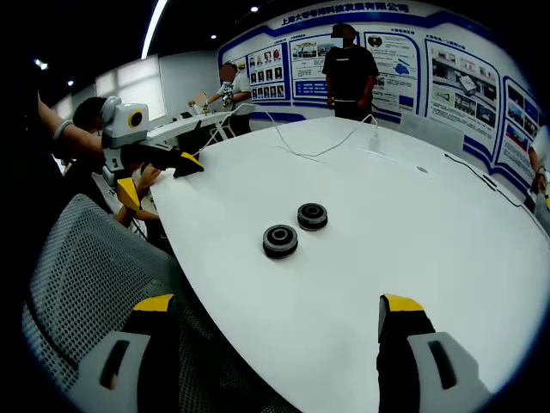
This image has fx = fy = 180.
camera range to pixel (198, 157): 0.565 meters
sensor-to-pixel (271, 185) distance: 0.358 meters
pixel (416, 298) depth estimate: 0.145 meters
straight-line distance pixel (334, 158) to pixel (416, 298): 0.399 meters
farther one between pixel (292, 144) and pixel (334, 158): pixel (292, 144)
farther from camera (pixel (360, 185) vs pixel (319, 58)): pixel (319, 58)
